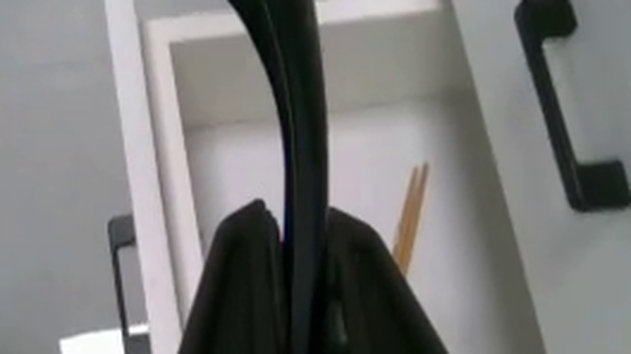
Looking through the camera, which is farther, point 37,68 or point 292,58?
point 37,68

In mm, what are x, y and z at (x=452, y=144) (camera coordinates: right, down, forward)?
(103, -23, 614)

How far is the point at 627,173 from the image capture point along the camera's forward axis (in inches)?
13.04

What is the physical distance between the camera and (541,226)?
1.339 feet

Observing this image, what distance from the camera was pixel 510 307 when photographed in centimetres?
58.1

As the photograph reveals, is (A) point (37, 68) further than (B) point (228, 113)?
Yes

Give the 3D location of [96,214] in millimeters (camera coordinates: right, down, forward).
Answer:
(-272, 47, 947)

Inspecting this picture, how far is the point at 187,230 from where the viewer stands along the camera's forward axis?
44.7cm

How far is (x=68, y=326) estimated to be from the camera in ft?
2.951

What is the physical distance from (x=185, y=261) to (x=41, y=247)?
560mm

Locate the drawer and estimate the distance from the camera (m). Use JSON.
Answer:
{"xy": [197, 87], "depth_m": 0.560}

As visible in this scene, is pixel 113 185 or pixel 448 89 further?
pixel 113 185

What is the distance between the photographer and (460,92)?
24.67 inches

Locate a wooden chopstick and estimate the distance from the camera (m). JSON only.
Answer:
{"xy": [407, 218], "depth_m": 0.593}

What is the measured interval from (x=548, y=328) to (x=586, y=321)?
39mm

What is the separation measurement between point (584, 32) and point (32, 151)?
77.2 cm

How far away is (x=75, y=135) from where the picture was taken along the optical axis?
0.969 meters

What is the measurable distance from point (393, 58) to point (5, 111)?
60.3 cm

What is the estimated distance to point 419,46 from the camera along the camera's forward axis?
56.3 centimetres
